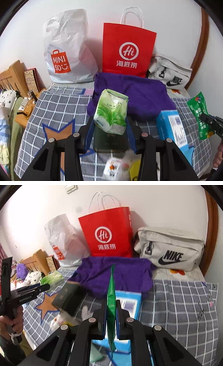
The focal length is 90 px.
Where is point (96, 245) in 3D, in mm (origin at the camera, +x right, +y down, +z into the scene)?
(-78, -158, 450)

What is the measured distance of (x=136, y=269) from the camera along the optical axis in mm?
390

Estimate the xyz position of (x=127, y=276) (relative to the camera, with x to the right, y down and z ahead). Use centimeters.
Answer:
(6.8, 0.2, 37.9)

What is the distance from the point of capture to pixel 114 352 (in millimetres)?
176

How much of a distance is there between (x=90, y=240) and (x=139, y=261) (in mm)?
268

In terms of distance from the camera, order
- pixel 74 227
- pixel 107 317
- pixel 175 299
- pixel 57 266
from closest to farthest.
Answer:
pixel 107 317 < pixel 175 299 < pixel 74 227 < pixel 57 266

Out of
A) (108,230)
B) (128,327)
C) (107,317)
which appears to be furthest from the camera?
(108,230)

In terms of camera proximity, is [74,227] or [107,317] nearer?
[107,317]

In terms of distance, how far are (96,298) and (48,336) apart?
0.849ft

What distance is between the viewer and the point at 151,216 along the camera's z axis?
358 millimetres

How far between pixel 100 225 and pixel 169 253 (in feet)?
1.074

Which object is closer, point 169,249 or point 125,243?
point 169,249

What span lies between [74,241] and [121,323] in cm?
49.2

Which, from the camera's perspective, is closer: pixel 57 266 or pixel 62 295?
pixel 62 295

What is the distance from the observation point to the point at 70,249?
0.439m

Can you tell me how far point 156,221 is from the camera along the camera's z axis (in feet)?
1.196

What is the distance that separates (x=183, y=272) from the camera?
0.331 m

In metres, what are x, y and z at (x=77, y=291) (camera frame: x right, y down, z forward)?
(-0.123, 0.058, 0.309)

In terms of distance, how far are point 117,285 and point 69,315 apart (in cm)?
21.2

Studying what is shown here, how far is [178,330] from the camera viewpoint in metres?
0.167

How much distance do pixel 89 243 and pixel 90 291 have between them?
0.885 ft

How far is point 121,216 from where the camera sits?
312 mm

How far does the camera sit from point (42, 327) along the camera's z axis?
25.1 centimetres
